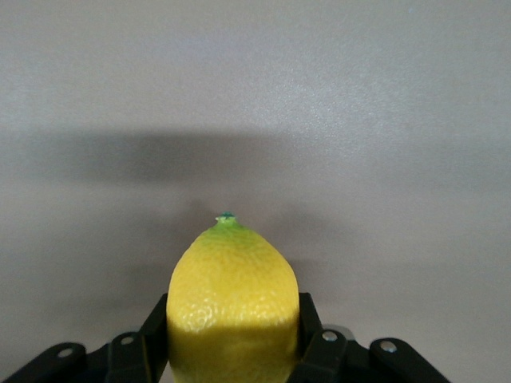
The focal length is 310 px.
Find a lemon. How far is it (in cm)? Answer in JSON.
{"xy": [233, 307], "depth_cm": 11.7}
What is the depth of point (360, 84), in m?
0.166
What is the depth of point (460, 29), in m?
0.161
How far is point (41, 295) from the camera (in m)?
0.189
